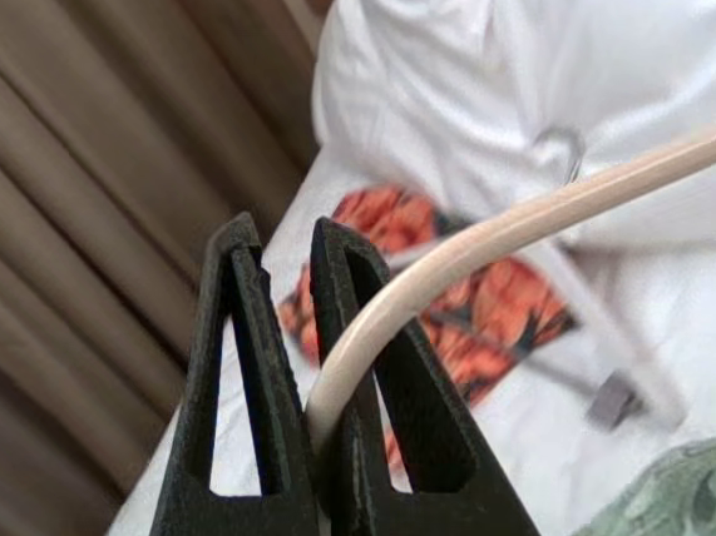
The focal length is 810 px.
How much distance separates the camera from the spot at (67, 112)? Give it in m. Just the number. 1.62
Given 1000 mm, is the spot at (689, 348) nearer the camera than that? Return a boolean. True
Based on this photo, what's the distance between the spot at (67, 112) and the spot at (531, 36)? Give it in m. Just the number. 1.10
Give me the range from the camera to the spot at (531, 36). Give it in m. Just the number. 0.85
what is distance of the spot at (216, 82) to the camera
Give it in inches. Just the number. 75
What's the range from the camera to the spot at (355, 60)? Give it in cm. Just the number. 114
